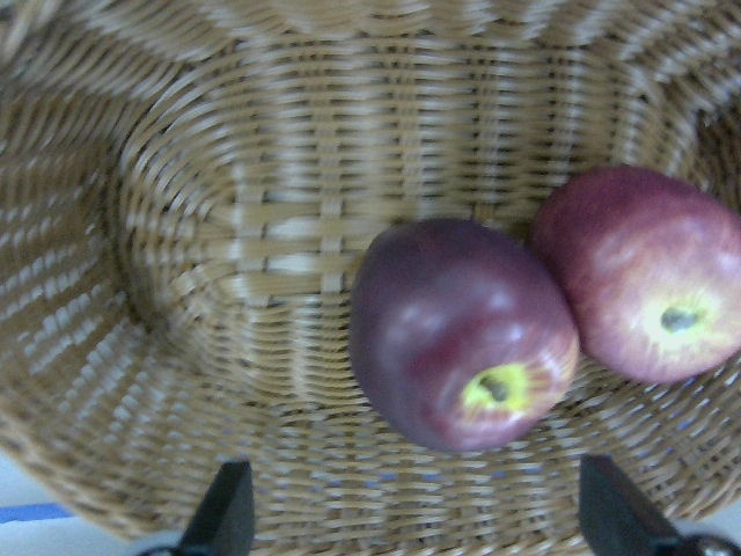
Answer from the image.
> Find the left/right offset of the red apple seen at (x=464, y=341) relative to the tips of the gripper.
right: 1.6 centimetres
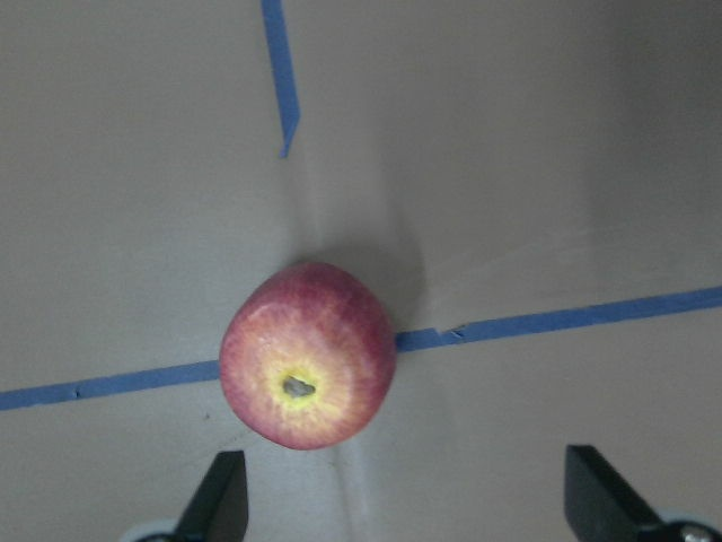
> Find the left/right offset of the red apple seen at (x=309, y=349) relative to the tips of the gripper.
left: 3.2 centimetres
